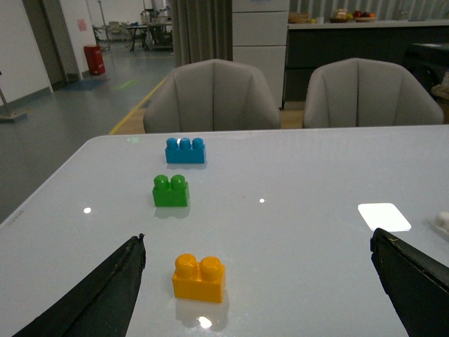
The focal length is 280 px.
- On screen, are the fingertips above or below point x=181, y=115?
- below
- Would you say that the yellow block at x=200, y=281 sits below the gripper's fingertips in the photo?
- yes
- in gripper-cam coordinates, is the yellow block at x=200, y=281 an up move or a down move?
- down
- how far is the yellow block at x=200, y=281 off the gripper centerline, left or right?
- 0.039m to the left
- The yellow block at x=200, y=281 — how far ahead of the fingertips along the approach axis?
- 0.157m
